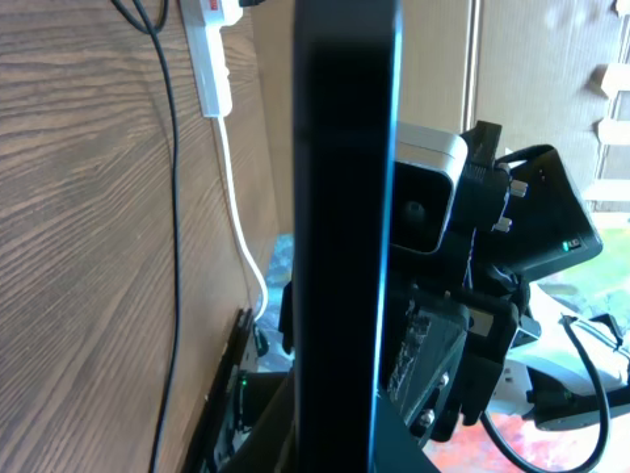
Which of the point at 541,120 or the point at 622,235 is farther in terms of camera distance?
the point at 622,235

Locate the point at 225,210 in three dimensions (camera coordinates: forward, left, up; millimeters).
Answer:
(591, 122, 35)

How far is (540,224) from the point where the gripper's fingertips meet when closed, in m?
0.168

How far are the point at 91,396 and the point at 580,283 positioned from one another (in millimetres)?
1156

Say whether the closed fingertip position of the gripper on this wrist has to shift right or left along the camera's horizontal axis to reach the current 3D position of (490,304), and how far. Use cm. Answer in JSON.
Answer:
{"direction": "right", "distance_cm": 7.1}

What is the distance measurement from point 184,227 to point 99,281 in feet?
0.516

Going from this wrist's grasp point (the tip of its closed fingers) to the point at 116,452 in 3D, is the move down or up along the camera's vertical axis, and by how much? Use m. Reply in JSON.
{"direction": "down", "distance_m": 0.118}

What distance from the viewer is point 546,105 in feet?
2.858

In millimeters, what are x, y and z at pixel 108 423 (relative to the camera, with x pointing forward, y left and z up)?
(298, 141, -128)

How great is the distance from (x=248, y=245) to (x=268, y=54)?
16.20 inches

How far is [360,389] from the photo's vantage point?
5.6 centimetres

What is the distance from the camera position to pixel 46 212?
25.0cm

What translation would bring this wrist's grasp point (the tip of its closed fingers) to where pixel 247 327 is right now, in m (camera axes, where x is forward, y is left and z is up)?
(0.522, 0.100, -0.097)

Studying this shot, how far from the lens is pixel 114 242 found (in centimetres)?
31.9

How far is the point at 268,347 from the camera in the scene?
692 mm

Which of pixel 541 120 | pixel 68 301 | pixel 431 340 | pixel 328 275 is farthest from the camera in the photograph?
pixel 541 120

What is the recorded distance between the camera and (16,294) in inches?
8.88

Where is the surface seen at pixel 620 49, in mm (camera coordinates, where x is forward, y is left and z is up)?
(815, -612, 376)

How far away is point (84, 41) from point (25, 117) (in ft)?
0.285

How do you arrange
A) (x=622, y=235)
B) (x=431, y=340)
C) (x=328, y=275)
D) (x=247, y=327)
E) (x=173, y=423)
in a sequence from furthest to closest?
(x=622, y=235)
(x=247, y=327)
(x=173, y=423)
(x=431, y=340)
(x=328, y=275)

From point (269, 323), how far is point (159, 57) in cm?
48.3

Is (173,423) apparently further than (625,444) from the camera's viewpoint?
No

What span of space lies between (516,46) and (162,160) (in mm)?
748

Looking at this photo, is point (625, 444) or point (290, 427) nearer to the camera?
point (290, 427)

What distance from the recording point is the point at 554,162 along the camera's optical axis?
8.21 inches

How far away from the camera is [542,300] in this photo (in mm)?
333

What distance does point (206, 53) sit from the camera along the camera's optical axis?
0.492 meters
